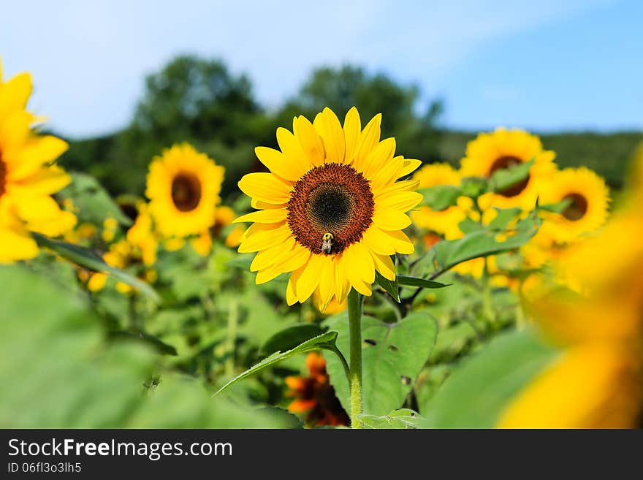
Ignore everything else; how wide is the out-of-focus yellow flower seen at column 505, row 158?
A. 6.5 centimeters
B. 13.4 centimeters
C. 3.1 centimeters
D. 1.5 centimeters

B

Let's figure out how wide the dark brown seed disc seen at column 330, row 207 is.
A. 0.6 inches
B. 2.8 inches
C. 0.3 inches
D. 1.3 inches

B

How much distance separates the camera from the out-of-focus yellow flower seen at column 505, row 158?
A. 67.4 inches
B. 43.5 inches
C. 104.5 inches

A

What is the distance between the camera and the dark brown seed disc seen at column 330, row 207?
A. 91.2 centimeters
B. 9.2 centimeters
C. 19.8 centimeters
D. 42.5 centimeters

A

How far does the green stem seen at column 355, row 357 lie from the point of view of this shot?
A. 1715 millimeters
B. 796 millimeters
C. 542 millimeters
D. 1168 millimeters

B

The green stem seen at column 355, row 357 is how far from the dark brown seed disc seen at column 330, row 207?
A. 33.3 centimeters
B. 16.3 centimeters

B

